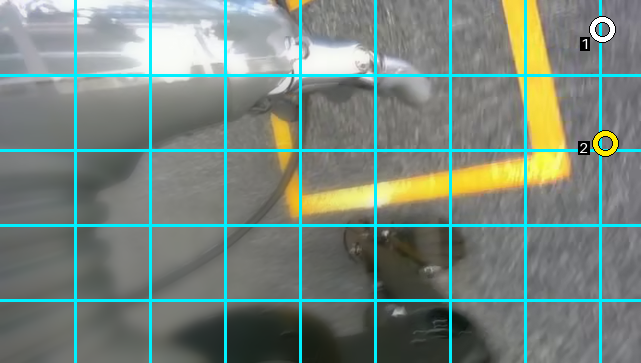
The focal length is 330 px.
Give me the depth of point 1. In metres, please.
0.262 m.
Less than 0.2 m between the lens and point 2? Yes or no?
No.
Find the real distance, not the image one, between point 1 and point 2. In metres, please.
0.092 m.
